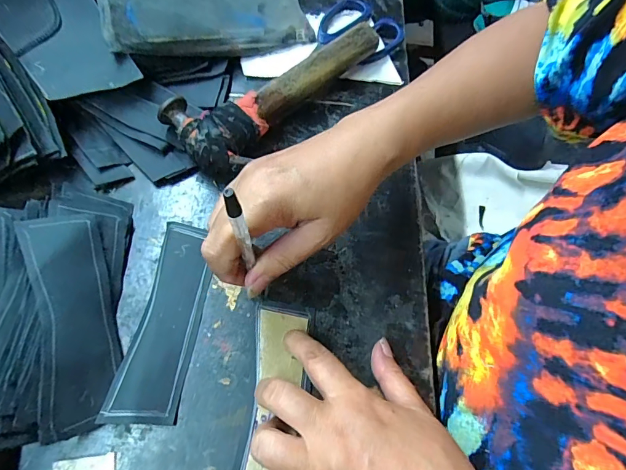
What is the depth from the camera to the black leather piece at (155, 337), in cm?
30.3
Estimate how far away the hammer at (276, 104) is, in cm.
38.3
